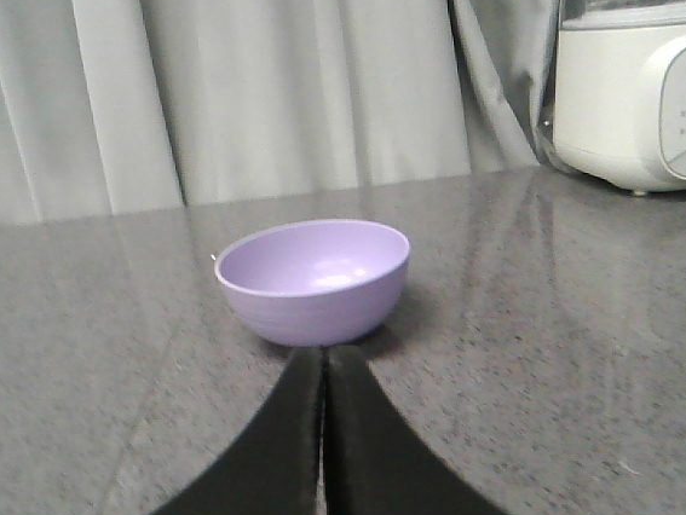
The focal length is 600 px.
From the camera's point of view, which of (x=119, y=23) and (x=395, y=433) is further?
(x=119, y=23)

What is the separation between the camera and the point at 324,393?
9.9 centimetres

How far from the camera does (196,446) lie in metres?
0.327

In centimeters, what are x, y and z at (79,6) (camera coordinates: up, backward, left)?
(29.1, -68.9, 30.5)

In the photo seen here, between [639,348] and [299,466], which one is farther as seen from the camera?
[639,348]

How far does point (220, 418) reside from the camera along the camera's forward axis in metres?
0.348

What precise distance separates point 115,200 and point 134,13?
23.3 centimetres

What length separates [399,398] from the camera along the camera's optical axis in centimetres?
34.9

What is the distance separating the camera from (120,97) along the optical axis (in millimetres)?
728

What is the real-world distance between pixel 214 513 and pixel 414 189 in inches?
27.69

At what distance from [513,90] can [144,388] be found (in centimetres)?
61.4

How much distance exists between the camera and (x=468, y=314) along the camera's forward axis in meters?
0.433

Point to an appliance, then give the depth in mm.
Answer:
(635, 79), 579 mm

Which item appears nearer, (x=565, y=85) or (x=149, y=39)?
(x=565, y=85)

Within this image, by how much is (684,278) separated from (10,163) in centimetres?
76.2

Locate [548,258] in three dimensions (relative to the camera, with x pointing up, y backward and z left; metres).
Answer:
(0.000, -0.512, -0.172)

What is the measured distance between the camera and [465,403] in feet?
1.113

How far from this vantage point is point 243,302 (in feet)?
1.228
